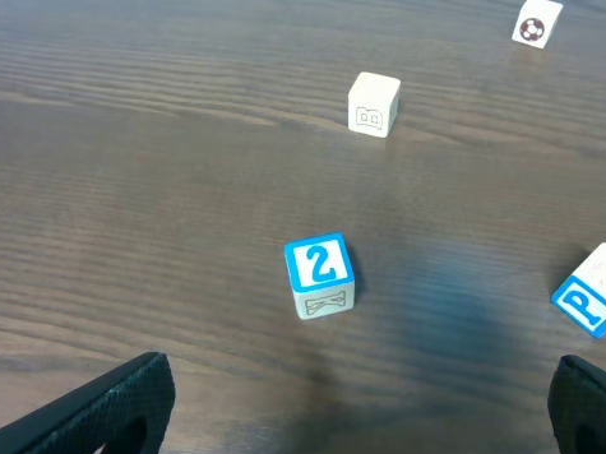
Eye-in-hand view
the cube at 600,293 left-right relation to gripper: right
the cube at 600,293 forward separation from the fingertips along the gripper's axis: 94 mm
